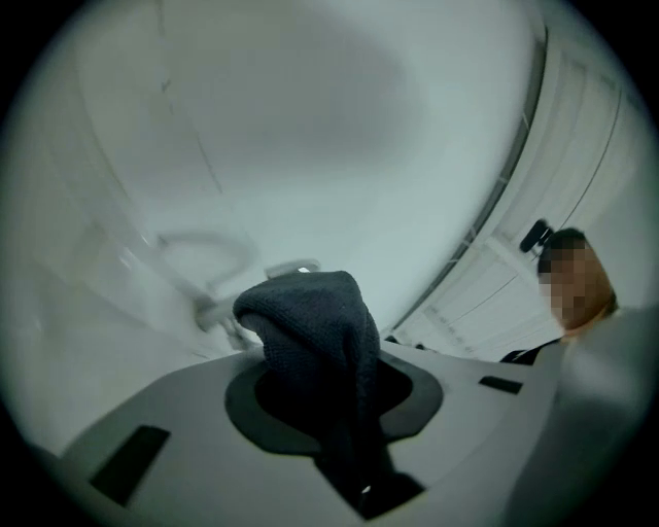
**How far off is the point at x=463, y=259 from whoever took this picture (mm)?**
1468 mm.

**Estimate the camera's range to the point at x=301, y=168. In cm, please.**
22.8 cm.

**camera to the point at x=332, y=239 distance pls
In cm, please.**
37.9 cm.

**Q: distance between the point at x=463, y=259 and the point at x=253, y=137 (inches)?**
83.0 in.

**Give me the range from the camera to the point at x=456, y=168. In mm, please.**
441 mm.

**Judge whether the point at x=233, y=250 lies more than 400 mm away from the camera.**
No.

